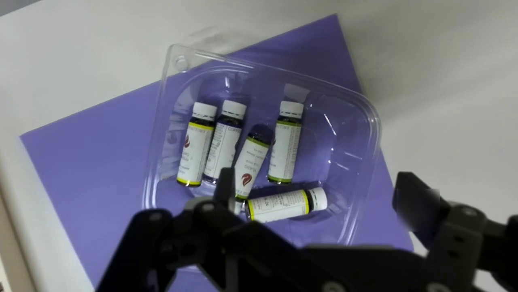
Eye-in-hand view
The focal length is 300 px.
### Compared to 10 millimetres, is the small bottle at pixel column 277, row 207 wider?
yep

### Work out how far the small bottle at pixel column 277, row 207 is from the purple sheet at pixel column 87, row 149. Give it in mm.
196 millimetres

### how long the small bottle at pixel column 277, row 207 is (mm)?
82 millimetres

